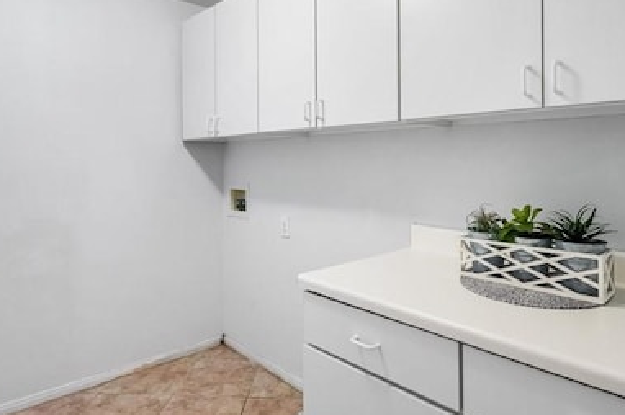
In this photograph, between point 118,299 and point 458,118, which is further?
point 118,299

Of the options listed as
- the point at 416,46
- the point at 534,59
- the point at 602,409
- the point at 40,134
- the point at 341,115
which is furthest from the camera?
the point at 40,134

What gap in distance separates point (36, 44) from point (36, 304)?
1392 millimetres

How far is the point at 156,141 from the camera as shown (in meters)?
2.61

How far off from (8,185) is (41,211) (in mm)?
205

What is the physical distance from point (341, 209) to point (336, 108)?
2.16 feet

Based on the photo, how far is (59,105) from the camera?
7.34ft

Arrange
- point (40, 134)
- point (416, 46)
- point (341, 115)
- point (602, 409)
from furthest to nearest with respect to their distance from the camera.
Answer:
1. point (40, 134)
2. point (341, 115)
3. point (416, 46)
4. point (602, 409)

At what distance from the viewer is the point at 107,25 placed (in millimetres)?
2335

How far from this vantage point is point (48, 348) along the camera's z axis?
237 cm

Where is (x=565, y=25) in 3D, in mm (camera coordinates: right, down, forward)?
(650, -472, 997)

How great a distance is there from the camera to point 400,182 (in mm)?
1844

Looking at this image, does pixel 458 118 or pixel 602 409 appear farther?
pixel 458 118

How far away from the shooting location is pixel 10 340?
2.26 m

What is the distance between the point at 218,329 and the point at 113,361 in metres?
0.68

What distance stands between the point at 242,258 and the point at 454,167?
163 centimetres

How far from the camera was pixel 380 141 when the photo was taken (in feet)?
6.20

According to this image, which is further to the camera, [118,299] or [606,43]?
[118,299]

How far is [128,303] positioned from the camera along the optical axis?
103 inches

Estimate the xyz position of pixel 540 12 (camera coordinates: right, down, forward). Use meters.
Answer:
(0.61, -0.52, 1.03)

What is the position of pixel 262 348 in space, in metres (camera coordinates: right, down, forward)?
(-0.31, 0.85, 2.70)

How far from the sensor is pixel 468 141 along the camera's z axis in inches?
62.7

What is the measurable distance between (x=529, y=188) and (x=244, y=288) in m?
1.92
